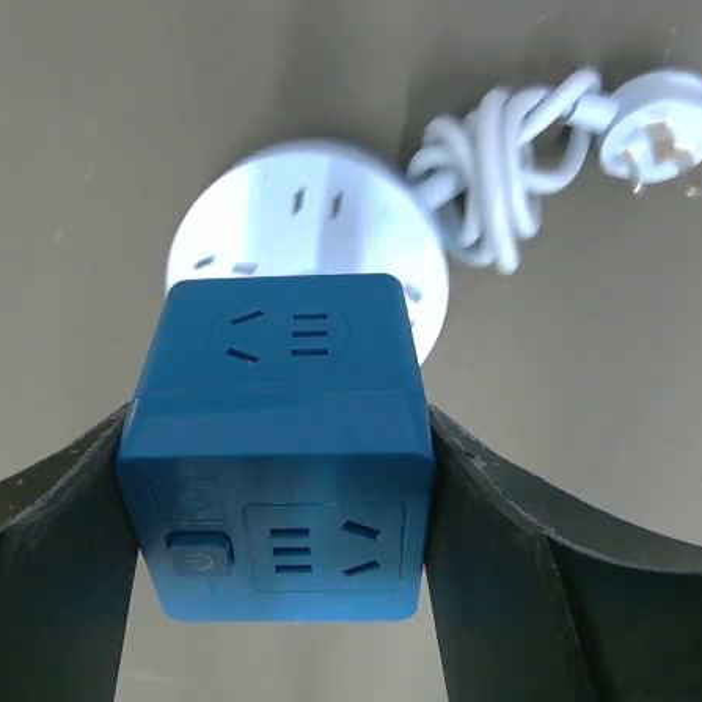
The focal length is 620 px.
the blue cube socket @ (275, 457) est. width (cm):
5.4
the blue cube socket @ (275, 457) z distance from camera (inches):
4.2
